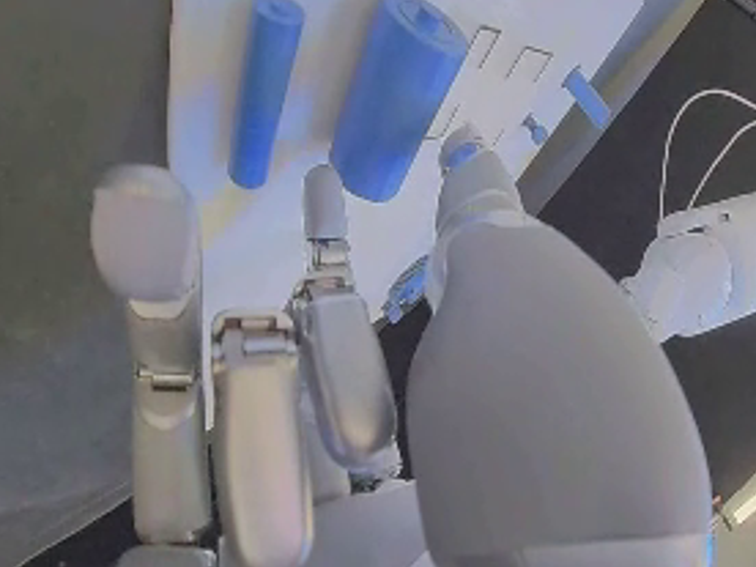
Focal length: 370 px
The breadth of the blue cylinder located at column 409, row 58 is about 2.9 centimetres.
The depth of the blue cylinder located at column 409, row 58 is 10.7 centimetres.
